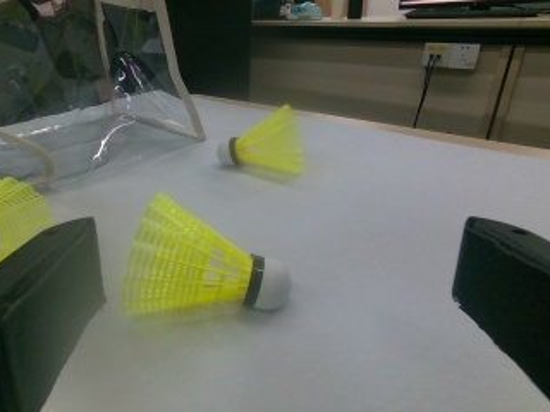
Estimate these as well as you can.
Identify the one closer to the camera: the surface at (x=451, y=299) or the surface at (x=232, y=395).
The surface at (x=232, y=395)
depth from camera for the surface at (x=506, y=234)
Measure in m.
Around 0.085 m
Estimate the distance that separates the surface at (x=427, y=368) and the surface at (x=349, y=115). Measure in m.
Around 1.574 m
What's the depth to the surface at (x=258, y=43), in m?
Around 1.758 m
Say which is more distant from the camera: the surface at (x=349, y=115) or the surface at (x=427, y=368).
The surface at (x=349, y=115)
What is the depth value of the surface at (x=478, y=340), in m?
Around 0.183 m
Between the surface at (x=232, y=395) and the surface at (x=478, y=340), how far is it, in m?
Around 0.117 m
